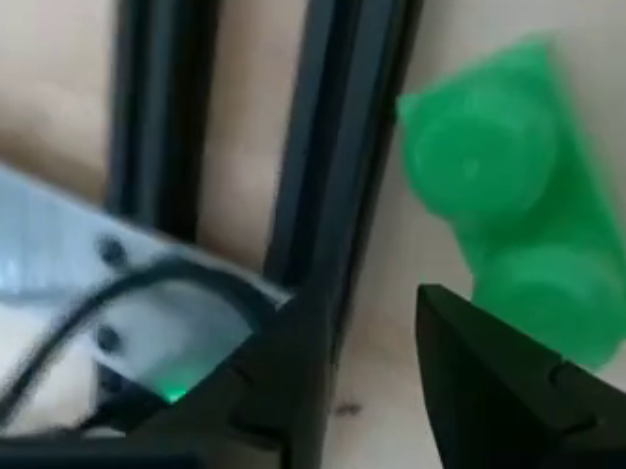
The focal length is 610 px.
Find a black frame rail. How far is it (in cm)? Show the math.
Position in the image: (169, 49)
Edge pixels: (119, 41), (213, 47)
Span in pixels = sqrt((213 - 119)**2 + (47 - 41)**2) = 94 px
Actual span ~ 2.5 cm
Depth = focal length * actual span / span in pixels = 610 * 2.5 / 94 = 16.2 cm
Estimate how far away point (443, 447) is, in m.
0.090
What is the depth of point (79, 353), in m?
0.212
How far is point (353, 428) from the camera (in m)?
0.189
